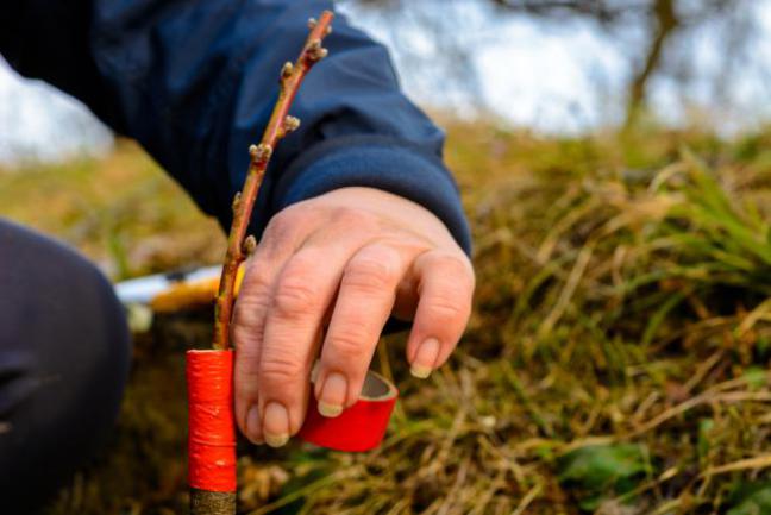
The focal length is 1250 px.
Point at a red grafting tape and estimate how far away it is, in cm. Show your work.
Location: (211, 420)
Opposite edges: (208, 351), (213, 490)
Apparent span = sqrt((213 - 208)^2 + (490 - 351)^2) = 139 px
True span: about 5.1 cm
Distance = focal length * true span / apparent span = 1250 * 5.1 / 139 = 45.9 cm
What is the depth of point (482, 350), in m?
0.816
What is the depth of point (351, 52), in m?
0.628
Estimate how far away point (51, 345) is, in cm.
61.6
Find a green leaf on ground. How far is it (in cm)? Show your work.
Location: (602, 471)
Opposite edges: (560, 482), (647, 460)
Apparent span = sqrt((647 - 560)^2 + (482 - 460)^2) = 90 px
True span: about 4.6 cm
Distance = focal length * true span / apparent span = 1250 * 4.6 / 90 = 63.9 cm
